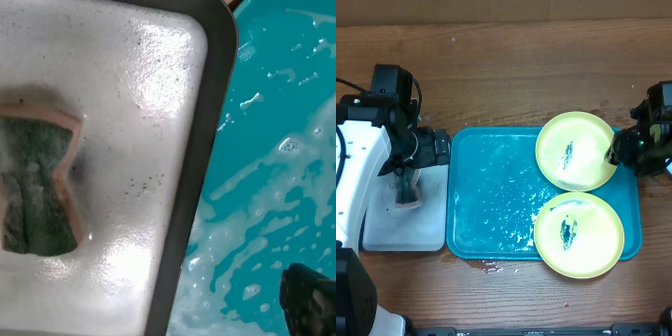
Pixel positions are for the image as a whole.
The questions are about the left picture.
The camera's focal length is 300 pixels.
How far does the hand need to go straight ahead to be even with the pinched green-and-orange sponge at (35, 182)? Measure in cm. It's 8.4 centimeters.
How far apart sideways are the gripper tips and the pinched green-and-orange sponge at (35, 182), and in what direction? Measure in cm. 5.8 centimeters to the left to line up with the pinched green-and-orange sponge at (35, 182).
